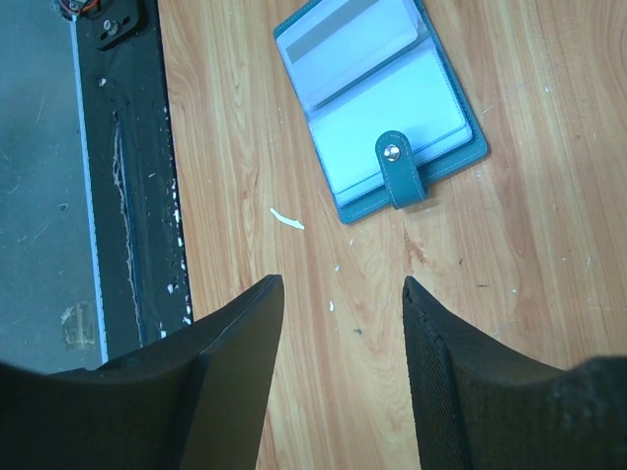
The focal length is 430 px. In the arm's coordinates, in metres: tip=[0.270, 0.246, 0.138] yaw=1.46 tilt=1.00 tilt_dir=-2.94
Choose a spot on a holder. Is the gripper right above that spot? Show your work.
Holder: at (380, 95)
Where the gripper would land: (434, 273)
Gap right in the picture ≈ -0.030 m
Gap up in the picture ≈ 0.111 m
Picture right, in the arm's axes = (cos(yaw), sin(yaw)) = (cos(1.46), sin(1.46)) = (0.111, 0.994)
Picture up, in the arm's axes = (-sin(yaw), cos(yaw)) = (-0.994, 0.111)
Move = gap right × picture right + gap up × picture up = -0.030 × (0.111, 0.994) + 0.111 × (-0.994, 0.111) = (-0.114, -0.017) m
Target = tip + move = (0.270, 0.246) + (-0.114, -0.017) = (0.156, 0.229) m
Distance to move = √((-0.114)² + (-0.017)²) = 0.115 m
Lined up (within 0.02 m)? 0.115 ≥ 0.02, so no
